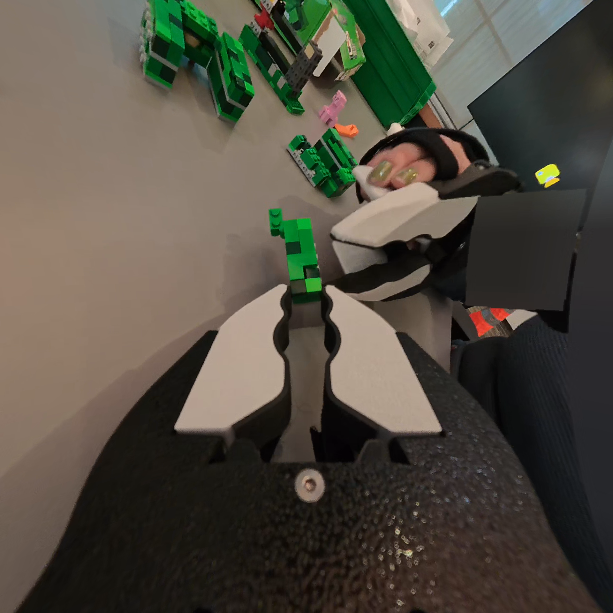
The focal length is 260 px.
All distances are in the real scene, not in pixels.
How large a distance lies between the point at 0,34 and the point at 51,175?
80 mm

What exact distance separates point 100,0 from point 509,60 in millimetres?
4511

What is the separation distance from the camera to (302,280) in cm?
13.4

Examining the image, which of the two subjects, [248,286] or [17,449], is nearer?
[17,449]

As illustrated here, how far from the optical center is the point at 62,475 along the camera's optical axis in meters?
0.08

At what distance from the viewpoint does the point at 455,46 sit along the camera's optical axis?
3.08 meters

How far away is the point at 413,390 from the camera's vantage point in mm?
73

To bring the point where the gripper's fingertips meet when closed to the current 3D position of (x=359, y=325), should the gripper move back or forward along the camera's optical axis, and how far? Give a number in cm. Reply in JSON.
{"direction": "back", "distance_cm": 4.6}

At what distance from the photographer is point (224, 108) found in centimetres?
20.6

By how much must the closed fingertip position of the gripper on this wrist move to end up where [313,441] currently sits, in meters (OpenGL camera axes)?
(0.004, -0.087, -0.006)

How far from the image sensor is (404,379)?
0.08 meters

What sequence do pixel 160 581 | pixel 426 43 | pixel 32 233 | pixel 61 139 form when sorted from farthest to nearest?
pixel 426 43 > pixel 61 139 > pixel 32 233 > pixel 160 581

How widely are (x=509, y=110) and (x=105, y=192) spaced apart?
3165 millimetres

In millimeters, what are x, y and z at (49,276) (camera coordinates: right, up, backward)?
(-99, 12, -100)

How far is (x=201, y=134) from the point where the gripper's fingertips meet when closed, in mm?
150

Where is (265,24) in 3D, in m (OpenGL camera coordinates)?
(-0.046, 0.316, -0.288)

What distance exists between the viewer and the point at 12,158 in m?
0.11

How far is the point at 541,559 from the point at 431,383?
1.48 inches

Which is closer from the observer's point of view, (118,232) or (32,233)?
(32,233)

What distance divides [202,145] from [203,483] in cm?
21.2

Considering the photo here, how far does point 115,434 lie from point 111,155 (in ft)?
0.48

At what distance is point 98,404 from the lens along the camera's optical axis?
94 millimetres

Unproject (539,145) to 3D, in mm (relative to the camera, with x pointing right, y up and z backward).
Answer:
(1970, 1361, -2178)

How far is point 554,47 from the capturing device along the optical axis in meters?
1.91

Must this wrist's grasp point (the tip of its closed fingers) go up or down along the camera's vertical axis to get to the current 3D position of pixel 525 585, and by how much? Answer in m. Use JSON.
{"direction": "down", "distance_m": 0.051}

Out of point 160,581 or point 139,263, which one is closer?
point 160,581

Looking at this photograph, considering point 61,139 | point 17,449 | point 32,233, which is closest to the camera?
point 17,449
